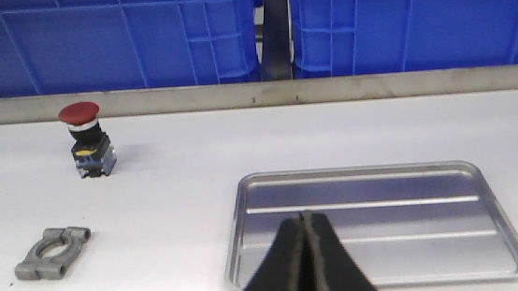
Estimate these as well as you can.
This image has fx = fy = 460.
Q1. I'm aiming for the tray at (421,193): left or right from here?
A1. The tray at (421,193) is positioned to the gripper's right.

Q2. What is the separation between the fingertips and the red-capped push button at (82,137)?
A2. Distance from the claw tips to the red-capped push button at (82,137) is estimated at 41.9 cm.

Q3. Say how far the tool tip is from the grey metal clamp at (51,251).
A3. The distance separating the grey metal clamp at (51,251) from the fingertips is 36.9 cm.

Q4. how far away is the tray at (421,193) from the camera in this shot
A4. The tray at (421,193) has a depth from the camera of 44.0 cm.

